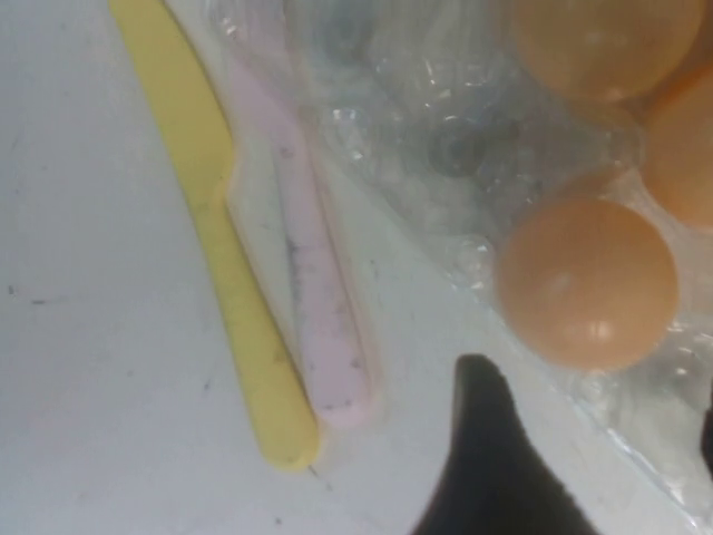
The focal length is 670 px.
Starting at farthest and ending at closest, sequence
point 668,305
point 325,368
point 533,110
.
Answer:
point 325,368 → point 533,110 → point 668,305

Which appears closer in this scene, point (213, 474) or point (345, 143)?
point (345, 143)

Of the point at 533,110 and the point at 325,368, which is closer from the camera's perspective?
the point at 533,110

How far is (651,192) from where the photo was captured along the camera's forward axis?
17.0 cm

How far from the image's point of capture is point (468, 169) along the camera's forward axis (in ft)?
0.667

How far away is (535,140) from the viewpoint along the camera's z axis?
0.191 metres

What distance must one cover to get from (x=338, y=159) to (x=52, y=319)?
0.123 metres

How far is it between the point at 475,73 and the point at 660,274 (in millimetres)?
78

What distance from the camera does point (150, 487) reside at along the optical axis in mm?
254

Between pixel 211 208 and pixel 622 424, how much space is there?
5.90 inches

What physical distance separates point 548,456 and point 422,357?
52 millimetres

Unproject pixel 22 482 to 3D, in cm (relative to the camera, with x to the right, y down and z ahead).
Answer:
(-12.7, 8.1, 26.7)

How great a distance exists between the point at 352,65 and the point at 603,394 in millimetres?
129

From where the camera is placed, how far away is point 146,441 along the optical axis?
251 mm

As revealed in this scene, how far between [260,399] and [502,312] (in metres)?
0.098

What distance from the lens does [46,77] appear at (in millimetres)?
233

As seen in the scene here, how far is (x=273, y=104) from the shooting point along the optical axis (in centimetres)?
21.7

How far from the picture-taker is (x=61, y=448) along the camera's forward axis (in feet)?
0.853

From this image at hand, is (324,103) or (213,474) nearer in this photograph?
(324,103)

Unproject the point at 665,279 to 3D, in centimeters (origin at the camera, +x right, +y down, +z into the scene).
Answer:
(7.5, 0.1, 16.0)

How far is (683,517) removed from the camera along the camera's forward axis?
21.8 centimetres

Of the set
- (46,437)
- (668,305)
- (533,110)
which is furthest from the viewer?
(46,437)

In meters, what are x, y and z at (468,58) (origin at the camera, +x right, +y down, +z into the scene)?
(0.035, -0.063, 0.195)
